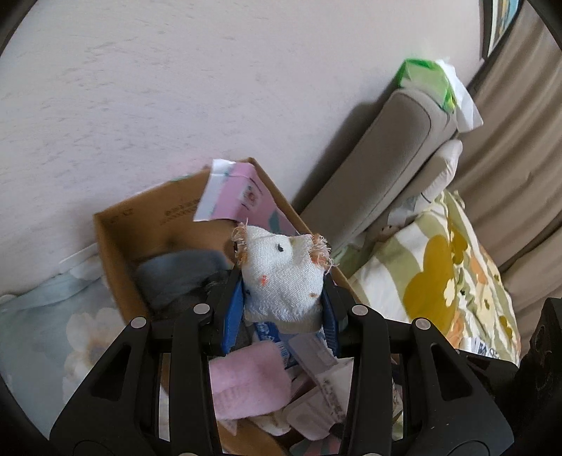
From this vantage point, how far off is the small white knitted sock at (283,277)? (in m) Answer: 0.104 m
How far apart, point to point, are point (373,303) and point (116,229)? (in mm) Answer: 475 mm
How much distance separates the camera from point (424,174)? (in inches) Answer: 16.6 in
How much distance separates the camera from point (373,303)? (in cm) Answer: 42.1 cm
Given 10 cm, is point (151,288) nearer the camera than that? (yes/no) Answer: no
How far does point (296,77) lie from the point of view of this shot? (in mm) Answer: 187 mm
